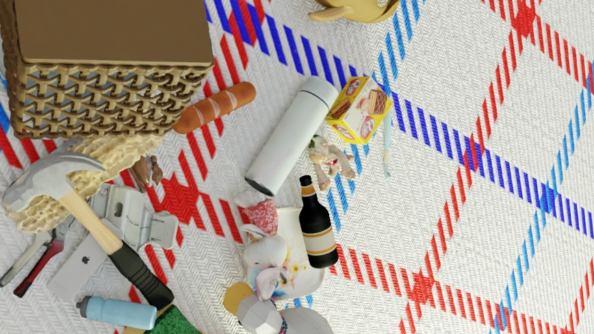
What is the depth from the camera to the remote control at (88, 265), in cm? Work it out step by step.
Opposite edges: (112, 225), (56, 296)
Physical span parallel to the image plane ~ 14.5 cm
Apparent span = sqrt((112 - 56)**2 + (296 - 225)**2) = 90 px
Focal length ~ 630 px
Distance = focal length * physical span / apparent span = 630 * 14.5 / 90 = 101.5 cm
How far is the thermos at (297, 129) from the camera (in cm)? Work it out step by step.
Opposite edges: (327, 81), (256, 190)
Physical span parallel to the image plane ~ 23.8 cm
Apparent span = sqrt((327 - 256)**2 + (190 - 81)**2) = 130 px
Distance = focal length * physical span / apparent span = 630 * 23.8 / 130 = 115.3 cm
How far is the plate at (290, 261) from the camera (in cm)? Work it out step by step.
Opposite edges: (283, 207), (283, 299)
Physical span parallel to the image plane ~ 18.1 cm
Apparent span = 299 - 207 = 92 px
Distance = focal length * physical span / apparent span = 630 * 18.1 / 92 = 123.9 cm
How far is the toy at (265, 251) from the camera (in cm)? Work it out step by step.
Opposite edges: (257, 191), (269, 299)
Physical span parallel to the image plane ~ 19.5 cm
Apparent span = sqrt((269 - 257)**2 + (299 - 191)**2) = 109 px
Distance = focal length * physical span / apparent span = 630 * 19.5 / 109 = 112.7 cm
